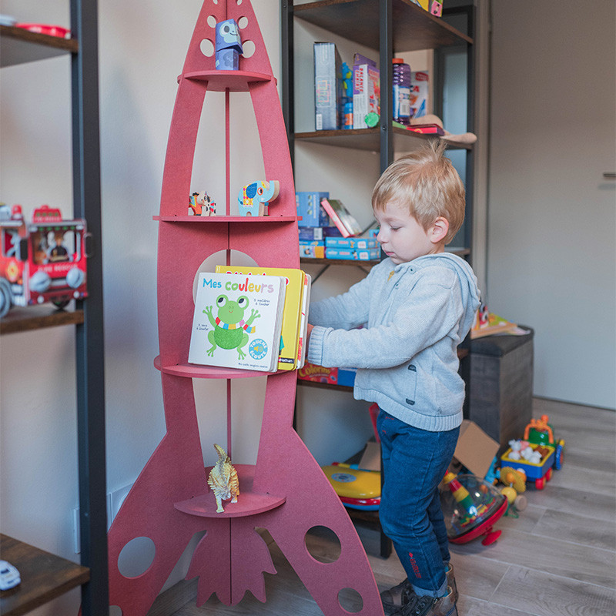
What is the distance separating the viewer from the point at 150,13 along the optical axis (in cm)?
149

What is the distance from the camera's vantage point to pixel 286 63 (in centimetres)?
193

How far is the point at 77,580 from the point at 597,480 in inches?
79.1

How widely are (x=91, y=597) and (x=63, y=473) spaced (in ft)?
1.21

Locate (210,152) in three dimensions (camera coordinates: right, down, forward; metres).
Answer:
(-0.24, -0.39, 1.70)

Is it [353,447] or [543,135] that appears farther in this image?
[543,135]

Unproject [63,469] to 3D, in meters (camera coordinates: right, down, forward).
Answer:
(-0.49, 0.33, 1.37)

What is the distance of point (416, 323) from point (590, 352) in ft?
7.64

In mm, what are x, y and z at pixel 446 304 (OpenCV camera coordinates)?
(287, -7, 1400)

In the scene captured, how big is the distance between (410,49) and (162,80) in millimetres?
1133

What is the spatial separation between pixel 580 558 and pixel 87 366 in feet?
4.98

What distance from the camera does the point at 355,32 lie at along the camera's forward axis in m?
2.18

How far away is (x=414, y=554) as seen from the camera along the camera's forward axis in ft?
4.89

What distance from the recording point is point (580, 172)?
10.8ft

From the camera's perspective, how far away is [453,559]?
189 centimetres

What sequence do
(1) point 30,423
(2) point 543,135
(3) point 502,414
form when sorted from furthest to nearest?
(2) point 543,135
(3) point 502,414
(1) point 30,423

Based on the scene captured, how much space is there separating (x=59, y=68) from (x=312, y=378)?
1107 millimetres

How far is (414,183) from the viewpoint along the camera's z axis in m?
1.42

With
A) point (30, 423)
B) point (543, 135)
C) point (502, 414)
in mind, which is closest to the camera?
point (30, 423)

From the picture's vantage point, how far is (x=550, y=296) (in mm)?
3438

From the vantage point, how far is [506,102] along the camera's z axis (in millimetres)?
3477

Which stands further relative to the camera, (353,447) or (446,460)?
(353,447)

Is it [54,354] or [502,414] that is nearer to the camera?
[54,354]
